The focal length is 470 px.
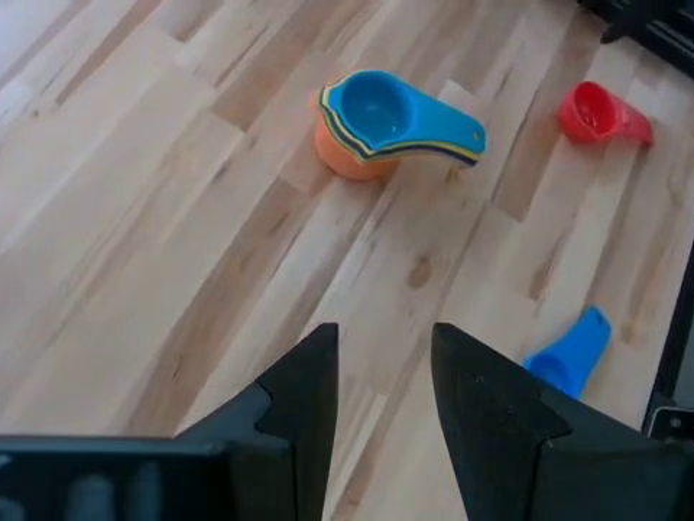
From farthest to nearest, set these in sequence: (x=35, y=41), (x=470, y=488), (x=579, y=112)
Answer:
(x=579, y=112) > (x=35, y=41) > (x=470, y=488)

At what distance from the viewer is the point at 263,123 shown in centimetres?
42.3

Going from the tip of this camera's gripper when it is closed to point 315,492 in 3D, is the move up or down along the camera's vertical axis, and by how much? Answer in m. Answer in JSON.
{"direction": "down", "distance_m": 0.017}

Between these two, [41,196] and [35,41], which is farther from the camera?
[35,41]

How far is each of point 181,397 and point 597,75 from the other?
21.67 inches

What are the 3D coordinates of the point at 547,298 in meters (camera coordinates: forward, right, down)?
(0.441, 0.190, 0.036)

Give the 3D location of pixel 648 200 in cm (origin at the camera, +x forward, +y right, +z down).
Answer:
(50.3, 32.7, -6.5)

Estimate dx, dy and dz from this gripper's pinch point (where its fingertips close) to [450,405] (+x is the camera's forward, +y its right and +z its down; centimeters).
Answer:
(-1.7, 1.0, 0.9)

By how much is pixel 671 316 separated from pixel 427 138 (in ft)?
1.047

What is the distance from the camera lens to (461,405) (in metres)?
0.086

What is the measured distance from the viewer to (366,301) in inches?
15.77

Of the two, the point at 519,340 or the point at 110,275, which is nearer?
the point at 110,275

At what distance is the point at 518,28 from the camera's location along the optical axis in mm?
525

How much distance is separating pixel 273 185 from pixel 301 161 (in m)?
0.035

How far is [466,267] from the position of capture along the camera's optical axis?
0.430 meters

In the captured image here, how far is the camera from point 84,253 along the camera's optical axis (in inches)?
14.17

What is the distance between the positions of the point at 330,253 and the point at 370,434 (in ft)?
0.499

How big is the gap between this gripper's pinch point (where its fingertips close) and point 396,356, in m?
0.292

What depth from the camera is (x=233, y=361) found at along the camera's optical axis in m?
0.364

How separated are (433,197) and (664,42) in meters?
0.382

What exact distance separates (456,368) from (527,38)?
0.545 meters

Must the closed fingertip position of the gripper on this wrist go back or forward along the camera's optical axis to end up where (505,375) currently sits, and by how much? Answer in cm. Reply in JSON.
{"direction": "back", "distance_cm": 3.2}

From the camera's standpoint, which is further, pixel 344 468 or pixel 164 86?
pixel 164 86

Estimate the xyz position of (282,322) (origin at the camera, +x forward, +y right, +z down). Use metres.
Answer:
(0.380, -0.052, 0.050)

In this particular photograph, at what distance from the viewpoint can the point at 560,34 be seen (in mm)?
538

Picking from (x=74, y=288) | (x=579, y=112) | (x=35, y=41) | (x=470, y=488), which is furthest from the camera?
(x=579, y=112)

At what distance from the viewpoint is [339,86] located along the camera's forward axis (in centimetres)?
37.4
